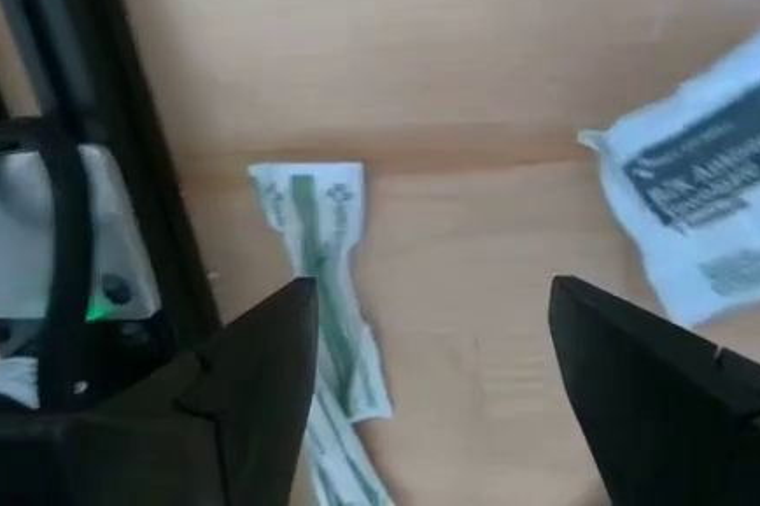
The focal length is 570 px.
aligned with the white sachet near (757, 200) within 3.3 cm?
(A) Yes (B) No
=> (B)
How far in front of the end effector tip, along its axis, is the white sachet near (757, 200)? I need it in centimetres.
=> 1.7 cm
